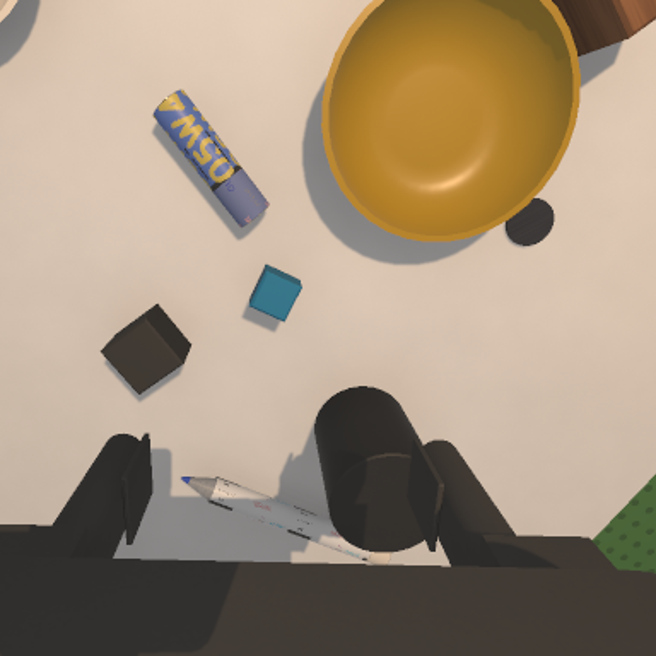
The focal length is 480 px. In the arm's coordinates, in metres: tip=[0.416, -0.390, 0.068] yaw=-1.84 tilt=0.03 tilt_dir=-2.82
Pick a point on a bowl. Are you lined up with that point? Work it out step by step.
Bowl: pixel (450, 111)
Spot straight below the gripper: (273, 331)
Error right in the image ≈ 0.081 m
Error up in the image ≈ 0.112 m
Image right, in the arm's axes = (cos(yaw), sin(yaw)) = (cos(-1.84), sin(-1.84)) = (-0.266, -0.964)
Image up, in the arm's axes = (-sin(yaw), cos(yaw)) = (0.964, -0.266)
Move = error right × image right + error up × image up = 0.081 × (-0.266, -0.964) + 0.112 × (0.964, -0.266) = (0.086, -0.108) m
New position = tip + move = (0.416, -0.390) + (0.086, -0.108) = (0.502, -0.498) m
Distance to move = √(0.086² + (-0.108)²) = 0.138 m
Lined up (within 0.02 m)? 0.138 ≥ 0.02, so no
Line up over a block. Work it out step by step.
Block: pixel (275, 292)
Spot straight below the gripper: (273, 331)
Error right in the image ≈ 0.000 m
Error up in the image ≈ 0.027 m
Image right, in the arm's axes = (cos(yaw), sin(yaw)) = (cos(-1.84), sin(-1.84)) = (-0.266, -0.964)
Image up, in the arm's axes = (-sin(yaw), cos(yaw)) = (0.964, -0.266)
Move = error right × image right + error up × image up = 0.000 × (-0.266, -0.964) + 0.027 × (0.964, -0.266) = (0.026, -0.007) m
New position = tip + move = (0.416, -0.390) + (0.026, -0.007) = (0.442, -0.397) m
Distance to move = √(0.026² + (-0.007)²) = 0.027 m
Lined up already (within 0.02 m)? 0.027 ≥ 0.02, so no
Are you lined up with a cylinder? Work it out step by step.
Cylinder: pixel (368, 468)
Spot straight below the gripper: (273, 331)
Error right in the image ≈ 0.041 m
Error up in the image ≈ -0.040 m
Image right, in the arm's axes = (cos(yaw), sin(yaw)) = (cos(-1.84), sin(-1.84)) = (-0.266, -0.964)
Image up, in the arm's axes = (-sin(yaw), cos(yaw)) = (0.964, -0.266)
Move = error right × image right + error up × image up = 0.041 × (-0.266, -0.964) + (-0.040) × (0.964, -0.266) = (-0.049, -0.029) m
New position = tip + move = (0.416, -0.390) + (-0.049, -0.029) = (0.367, -0.419) m
Distance to move = √((-0.049)² + (-0.029)²) = 0.057 m
Lined up (within 0.02 m)? 0.057 ≥ 0.02, so no
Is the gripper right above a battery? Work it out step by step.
Battery: pixel (210, 158)
Spot straight below the gripper: (273, 331)
Error right in the image ≈ -0.031 m
Error up in the image ≈ 0.089 m
Image right, in the arm's axes = (cos(yaw), sin(yaw)) = (cos(-1.84), sin(-1.84)) = (-0.266, -0.964)
Image up, in the arm's axes = (-sin(yaw), cos(yaw)) = (0.964, -0.266)
Move = error right × image right + error up × image up = -0.031 × (-0.266, -0.964) + 0.089 × (0.964, -0.266) = (0.094, 0.006) m
New position = tip + move = (0.416, -0.390) + (0.094, 0.006) = (0.510, -0.384) m
Distance to move = √(0.094² + 0.006²) = 0.094 m
Lined up (within 0.02 m)? 0.094 ≥ 0.02, so no
